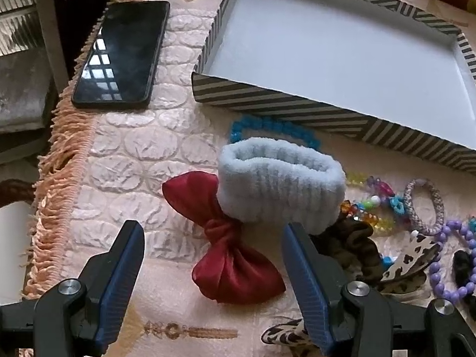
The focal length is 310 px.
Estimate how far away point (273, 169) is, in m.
0.178
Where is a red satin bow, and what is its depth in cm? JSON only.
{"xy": [233, 259], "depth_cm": 18.9}
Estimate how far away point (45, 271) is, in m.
0.187
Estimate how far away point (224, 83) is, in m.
0.232
